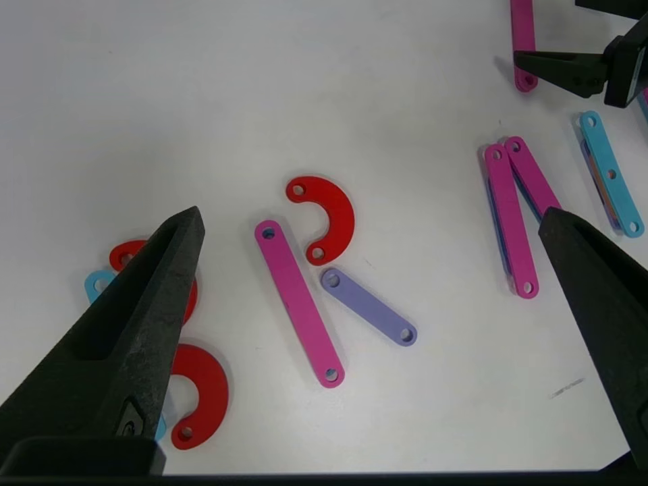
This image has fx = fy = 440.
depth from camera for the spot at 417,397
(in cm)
approx. 33.5 cm
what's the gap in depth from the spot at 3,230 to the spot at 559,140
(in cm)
approx. 7.6 cm
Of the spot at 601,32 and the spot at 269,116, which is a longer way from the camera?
the spot at 601,32
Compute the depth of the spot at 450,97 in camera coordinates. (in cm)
approx. 36.5 cm
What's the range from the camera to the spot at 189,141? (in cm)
approx. 32.7 cm
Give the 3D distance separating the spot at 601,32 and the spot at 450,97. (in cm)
approx. 17.6 cm
